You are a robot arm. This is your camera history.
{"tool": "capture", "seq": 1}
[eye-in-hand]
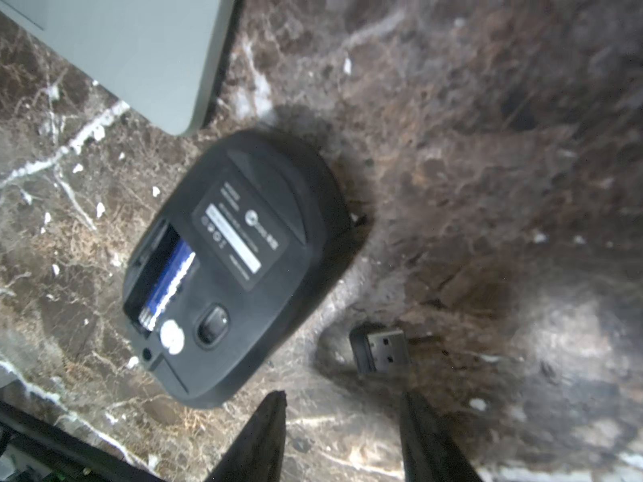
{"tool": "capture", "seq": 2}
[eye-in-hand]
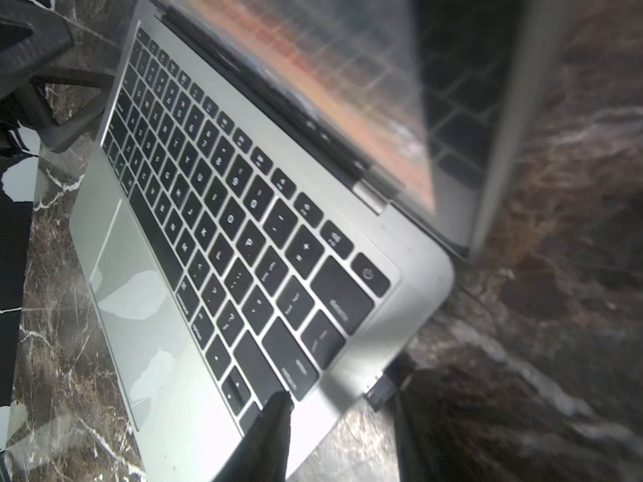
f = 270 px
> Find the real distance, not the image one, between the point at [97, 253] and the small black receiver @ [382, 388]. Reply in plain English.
The distance is about 269 millimeters.
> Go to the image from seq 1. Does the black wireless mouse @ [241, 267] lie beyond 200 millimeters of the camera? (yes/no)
No.
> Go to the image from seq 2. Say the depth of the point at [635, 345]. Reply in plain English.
Looks like 61 millimeters.
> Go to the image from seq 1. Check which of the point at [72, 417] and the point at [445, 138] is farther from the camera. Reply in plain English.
I'd go with the point at [72, 417].
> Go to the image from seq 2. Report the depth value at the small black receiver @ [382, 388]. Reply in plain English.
The depth is 98 millimeters.
